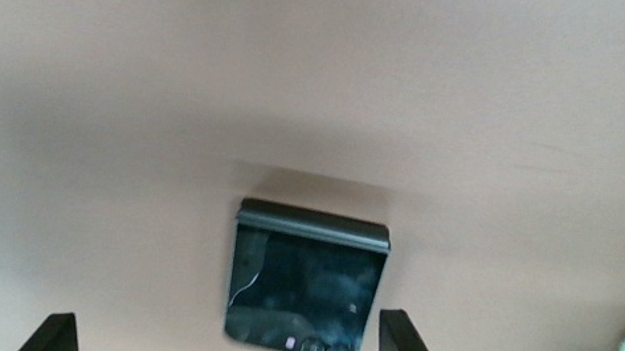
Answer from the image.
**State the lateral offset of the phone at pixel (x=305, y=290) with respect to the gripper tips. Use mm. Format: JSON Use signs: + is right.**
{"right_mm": 33}

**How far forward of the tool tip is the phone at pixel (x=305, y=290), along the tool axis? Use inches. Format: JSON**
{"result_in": 3.4}

